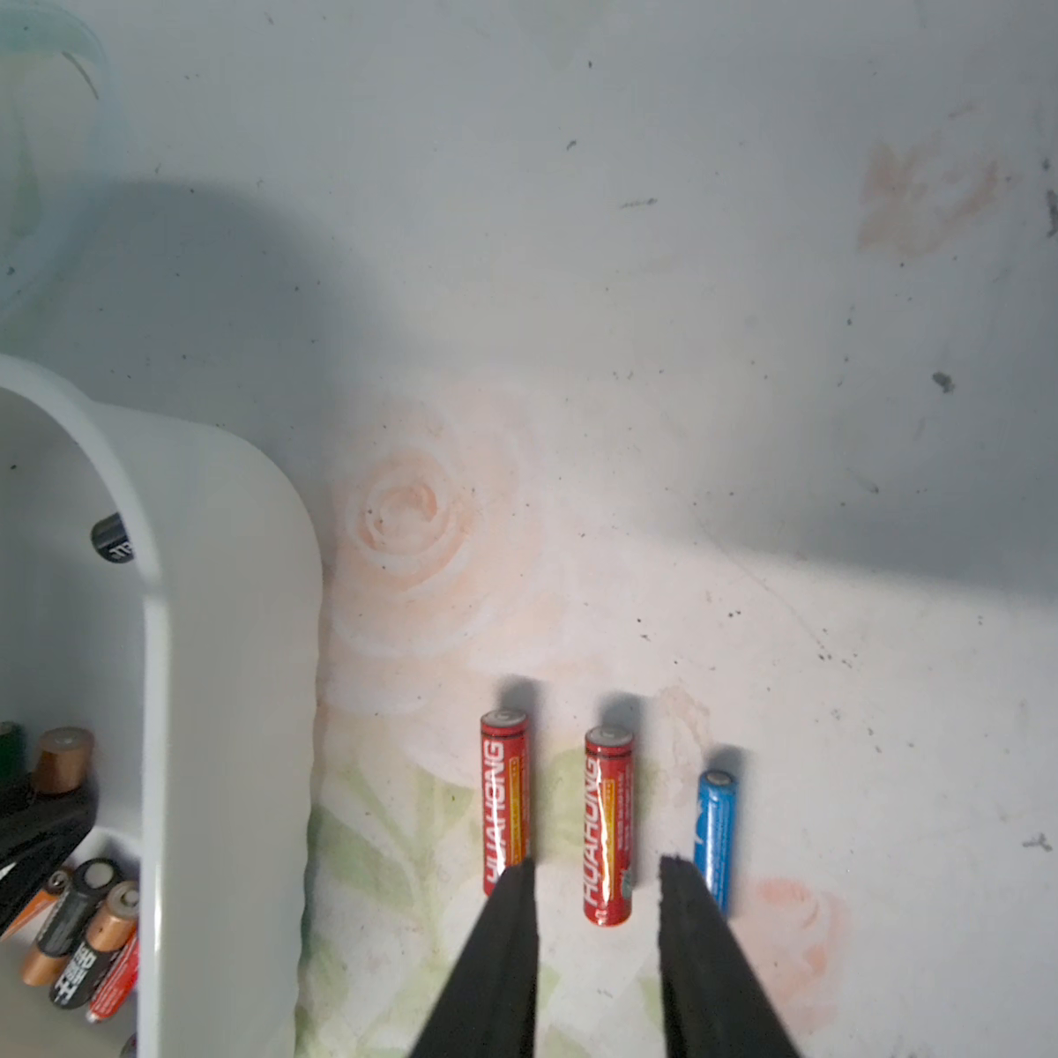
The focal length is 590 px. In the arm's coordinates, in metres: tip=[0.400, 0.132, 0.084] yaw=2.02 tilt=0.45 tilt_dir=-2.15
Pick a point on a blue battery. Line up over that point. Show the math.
Blue battery: pixel (718, 795)
Going straight down, the gripper lands at: (642, 715)
Offset right in the picture ≈ 0.020 m
Offset up in the picture ≈ -0.015 m
Picture right, in the arm's axes = (cos(yaw), sin(yaw)) = (cos(2.02), sin(2.02)) = (-0.434, 0.901)
Picture up, in the arm's axes = (-sin(yaw), cos(yaw)) = (-0.901, -0.434)
Move = offset right × picture right + offset up × picture up = 0.020 × (-0.434, 0.901) + (-0.015) × (-0.901, -0.434) = (0.005, 0.025) m
Target = tip + move = (0.400, 0.132) + (0.005, 0.025) = (0.405, 0.157) m
Distance to move = √(0.005² + 0.025²) = 0.025 m
Lined up before the move (within 0.02 m)? 0.025 ≥ 0.02, so no
